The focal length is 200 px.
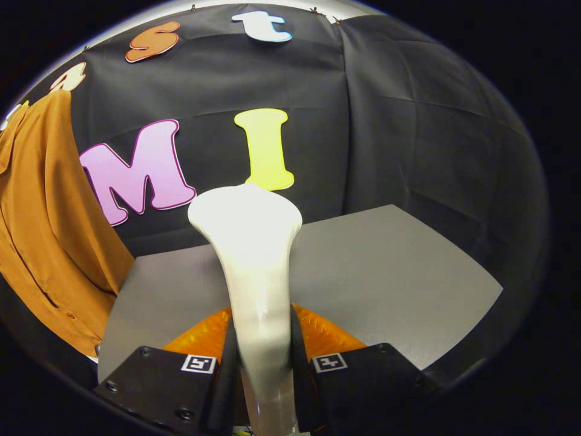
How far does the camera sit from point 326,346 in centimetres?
8.1

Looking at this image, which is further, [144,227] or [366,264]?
[144,227]

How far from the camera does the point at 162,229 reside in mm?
579

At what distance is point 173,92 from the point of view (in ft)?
1.279

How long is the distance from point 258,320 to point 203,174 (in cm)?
56.7

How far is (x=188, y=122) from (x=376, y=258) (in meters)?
0.600

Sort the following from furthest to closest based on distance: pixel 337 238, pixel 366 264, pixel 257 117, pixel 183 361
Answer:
1. pixel 257 117
2. pixel 337 238
3. pixel 366 264
4. pixel 183 361

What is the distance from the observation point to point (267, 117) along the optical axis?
54.9 centimetres

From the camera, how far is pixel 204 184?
573mm

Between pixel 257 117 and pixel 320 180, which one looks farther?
pixel 320 180

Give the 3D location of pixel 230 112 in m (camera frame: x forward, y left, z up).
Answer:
(0.498, 0.166, 0.368)

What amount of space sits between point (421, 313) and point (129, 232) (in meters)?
0.799

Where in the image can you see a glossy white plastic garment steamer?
(255, 242)

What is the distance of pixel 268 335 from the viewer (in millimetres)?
96

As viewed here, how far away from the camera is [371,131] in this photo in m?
0.628

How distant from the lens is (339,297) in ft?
0.654

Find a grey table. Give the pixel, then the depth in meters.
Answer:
[388,272], 0.223 meters

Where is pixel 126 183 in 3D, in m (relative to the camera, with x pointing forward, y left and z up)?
(0.451, 0.502, 0.132)

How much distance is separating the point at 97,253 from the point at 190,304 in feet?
0.516
